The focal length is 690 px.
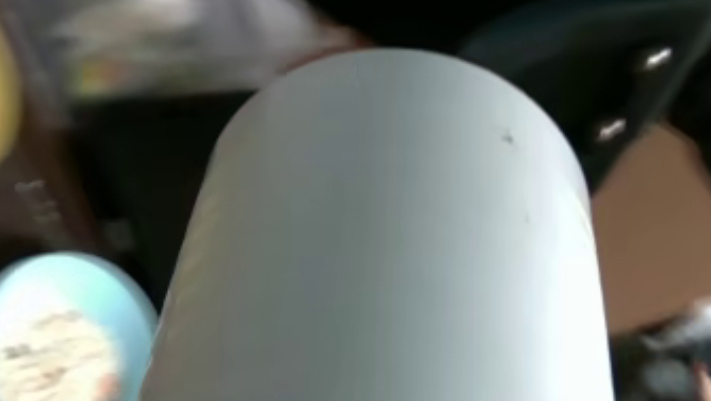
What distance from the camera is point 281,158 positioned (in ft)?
0.335

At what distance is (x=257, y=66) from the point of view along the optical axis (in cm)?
70.9

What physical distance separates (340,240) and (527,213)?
0.028 m

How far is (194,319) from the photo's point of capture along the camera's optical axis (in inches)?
3.46

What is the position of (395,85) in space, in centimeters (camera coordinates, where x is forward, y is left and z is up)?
(10.6, -0.6, 1.7)

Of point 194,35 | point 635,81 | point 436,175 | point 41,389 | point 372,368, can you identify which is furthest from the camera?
point 194,35

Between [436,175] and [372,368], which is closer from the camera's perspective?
[372,368]

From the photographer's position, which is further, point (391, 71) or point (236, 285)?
point (391, 71)

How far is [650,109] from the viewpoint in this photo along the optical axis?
0.180 meters

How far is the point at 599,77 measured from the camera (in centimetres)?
17.1

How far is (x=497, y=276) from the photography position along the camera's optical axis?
0.085 meters

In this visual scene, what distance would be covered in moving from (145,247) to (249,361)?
443 millimetres

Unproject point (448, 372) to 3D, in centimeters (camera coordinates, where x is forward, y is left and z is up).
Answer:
(7.4, -1.0, -1.9)

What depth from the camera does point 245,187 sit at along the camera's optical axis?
0.102 m

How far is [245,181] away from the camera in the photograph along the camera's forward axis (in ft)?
0.337

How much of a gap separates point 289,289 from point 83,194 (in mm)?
454

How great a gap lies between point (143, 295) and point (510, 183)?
424 mm

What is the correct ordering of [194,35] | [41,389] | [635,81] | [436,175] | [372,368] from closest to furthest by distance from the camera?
[372,368], [436,175], [635,81], [41,389], [194,35]

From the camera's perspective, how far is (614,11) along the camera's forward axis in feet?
0.511

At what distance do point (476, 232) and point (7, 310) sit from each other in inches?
15.68

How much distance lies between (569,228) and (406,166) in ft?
0.095

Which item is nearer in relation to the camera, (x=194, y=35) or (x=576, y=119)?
(x=576, y=119)

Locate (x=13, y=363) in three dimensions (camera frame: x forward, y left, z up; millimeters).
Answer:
(401, 201, -96)
